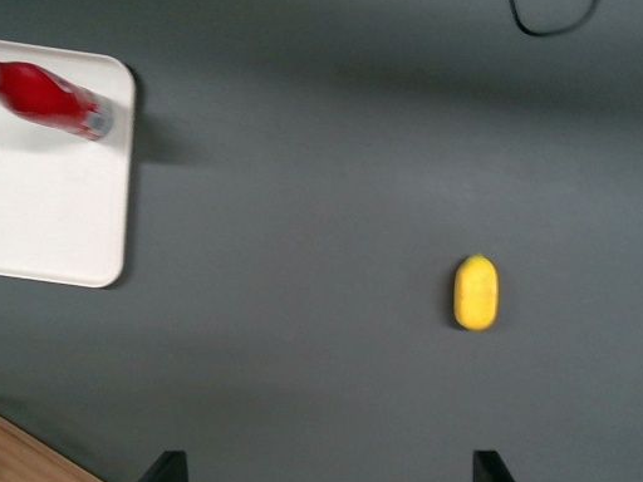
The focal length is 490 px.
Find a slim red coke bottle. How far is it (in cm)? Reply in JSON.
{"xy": [35, 93], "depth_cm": 44.2}
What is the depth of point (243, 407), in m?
0.61
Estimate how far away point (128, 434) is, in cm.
61.7
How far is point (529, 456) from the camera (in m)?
0.63
